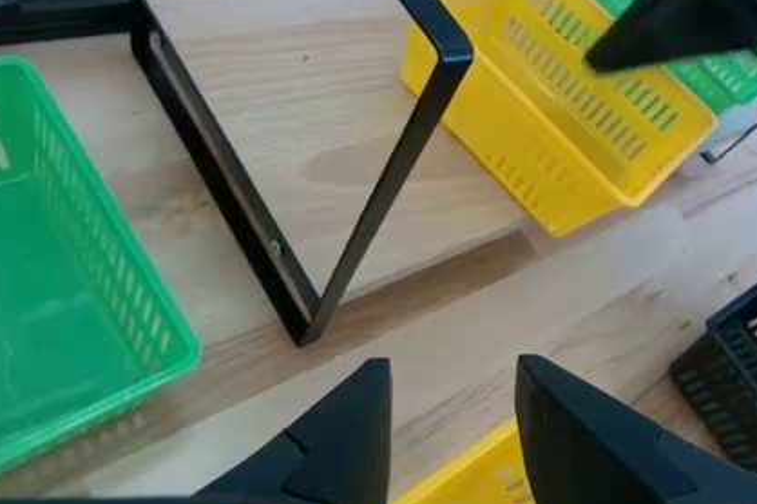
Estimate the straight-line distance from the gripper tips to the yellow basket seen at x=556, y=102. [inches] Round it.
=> 13 inches
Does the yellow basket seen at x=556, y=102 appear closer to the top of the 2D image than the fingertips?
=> yes
